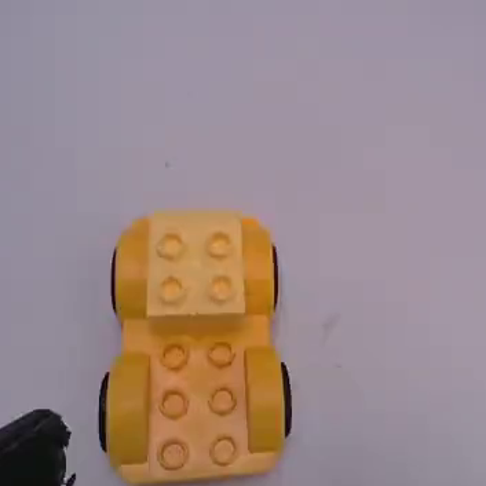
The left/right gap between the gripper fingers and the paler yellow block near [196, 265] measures 1.7 inches to the left.
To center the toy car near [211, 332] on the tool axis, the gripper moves 1.6 inches to the left and 1.5 inches down.
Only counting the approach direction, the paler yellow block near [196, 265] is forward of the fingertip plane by 3.6 inches.
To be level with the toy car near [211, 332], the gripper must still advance 3.4 inches.
